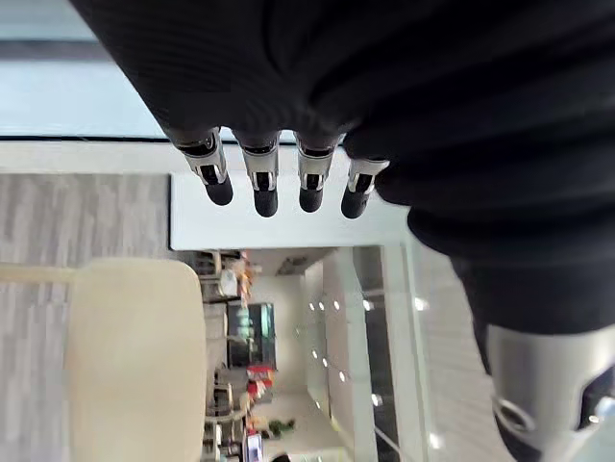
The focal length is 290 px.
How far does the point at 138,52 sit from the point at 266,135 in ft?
0.16

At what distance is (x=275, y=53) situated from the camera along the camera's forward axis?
0.06m

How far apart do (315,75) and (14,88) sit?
0.54 metres

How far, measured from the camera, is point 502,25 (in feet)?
0.15

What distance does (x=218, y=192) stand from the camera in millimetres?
166

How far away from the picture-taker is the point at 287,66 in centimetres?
6.5

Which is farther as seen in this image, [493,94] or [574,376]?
[574,376]

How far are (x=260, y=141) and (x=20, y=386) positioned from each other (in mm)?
1325

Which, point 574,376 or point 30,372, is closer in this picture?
point 574,376

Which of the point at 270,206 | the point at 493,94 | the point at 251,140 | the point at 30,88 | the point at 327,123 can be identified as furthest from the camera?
the point at 30,88

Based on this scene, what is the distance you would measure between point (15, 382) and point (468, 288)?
1.35 m

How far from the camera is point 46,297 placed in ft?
3.38

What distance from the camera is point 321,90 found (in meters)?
0.07

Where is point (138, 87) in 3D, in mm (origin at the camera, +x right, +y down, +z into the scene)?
(-45, -39, 74)

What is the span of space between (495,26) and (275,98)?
0.161 ft

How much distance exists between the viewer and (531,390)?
0.311 ft

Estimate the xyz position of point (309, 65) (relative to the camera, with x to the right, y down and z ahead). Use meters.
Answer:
(-0.001, -0.038, 0.064)

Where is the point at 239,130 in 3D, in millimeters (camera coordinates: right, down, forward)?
(-25, -36, 95)

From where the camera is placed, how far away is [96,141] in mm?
448

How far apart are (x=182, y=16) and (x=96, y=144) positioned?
0.52 meters

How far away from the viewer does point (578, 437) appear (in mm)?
100

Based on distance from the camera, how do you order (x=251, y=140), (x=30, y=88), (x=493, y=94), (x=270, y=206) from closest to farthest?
1. (x=493, y=94)
2. (x=251, y=140)
3. (x=270, y=206)
4. (x=30, y=88)

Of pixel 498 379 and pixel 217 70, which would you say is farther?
pixel 498 379
